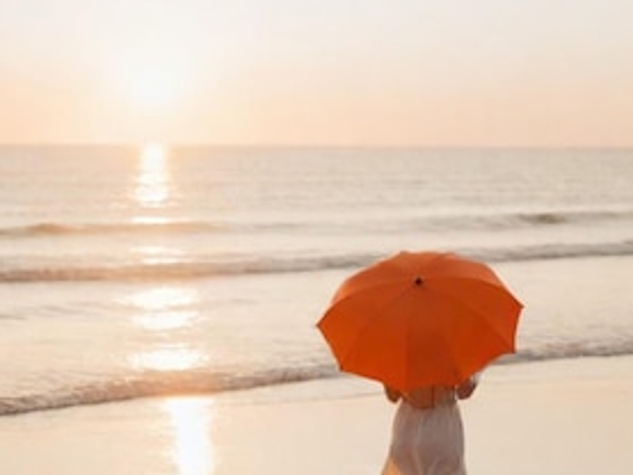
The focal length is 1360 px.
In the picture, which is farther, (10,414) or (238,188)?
(238,188)

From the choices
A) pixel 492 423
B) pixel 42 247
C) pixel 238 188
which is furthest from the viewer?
pixel 238 188

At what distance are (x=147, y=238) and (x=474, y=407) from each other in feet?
84.3

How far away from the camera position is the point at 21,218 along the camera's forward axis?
45876mm

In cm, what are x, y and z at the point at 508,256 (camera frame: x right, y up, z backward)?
(439, -45, -3123)

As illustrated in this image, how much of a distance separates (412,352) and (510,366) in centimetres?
823

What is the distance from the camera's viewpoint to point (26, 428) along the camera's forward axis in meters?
11.5

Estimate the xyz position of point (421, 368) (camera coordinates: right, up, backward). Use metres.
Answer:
(0.52, -0.65, -6.71)

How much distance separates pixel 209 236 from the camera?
3848cm

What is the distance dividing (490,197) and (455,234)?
21295 millimetres

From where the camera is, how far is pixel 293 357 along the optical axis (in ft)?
49.8

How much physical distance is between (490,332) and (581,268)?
70.0 feet

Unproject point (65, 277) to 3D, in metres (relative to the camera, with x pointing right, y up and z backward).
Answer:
(-4.83, -0.77, -26.06)

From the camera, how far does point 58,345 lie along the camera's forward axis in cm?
1621

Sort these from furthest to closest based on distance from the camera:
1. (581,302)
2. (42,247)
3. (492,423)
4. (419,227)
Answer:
(419,227) → (42,247) → (581,302) → (492,423)

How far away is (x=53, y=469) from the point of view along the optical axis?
1000 centimetres

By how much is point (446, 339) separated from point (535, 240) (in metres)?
30.2

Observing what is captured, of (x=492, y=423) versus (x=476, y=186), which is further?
(x=476, y=186)

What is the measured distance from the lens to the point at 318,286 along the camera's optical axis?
80.1 feet

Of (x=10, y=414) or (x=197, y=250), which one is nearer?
(x=10, y=414)

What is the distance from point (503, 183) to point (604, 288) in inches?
2009

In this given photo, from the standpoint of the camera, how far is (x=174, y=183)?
75.3 meters

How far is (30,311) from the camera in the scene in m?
20.2
